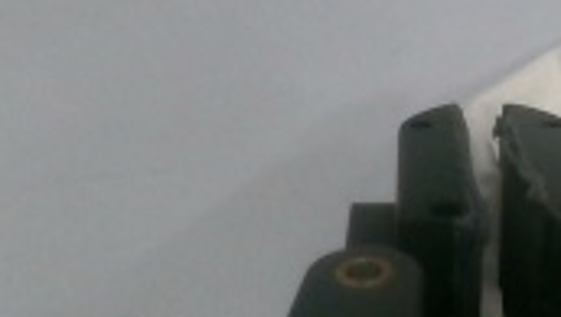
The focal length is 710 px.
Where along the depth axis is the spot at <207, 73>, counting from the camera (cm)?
Approx. 12.3 cm.
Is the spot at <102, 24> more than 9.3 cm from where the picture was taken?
Yes.
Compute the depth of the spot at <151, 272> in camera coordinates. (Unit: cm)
Approx. 10.9 cm.
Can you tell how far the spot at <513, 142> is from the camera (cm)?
Approx. 9.3 cm.
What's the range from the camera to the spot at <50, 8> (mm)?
Approx. 129 mm.
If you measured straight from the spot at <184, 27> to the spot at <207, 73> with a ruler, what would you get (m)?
Approx. 0.009 m.
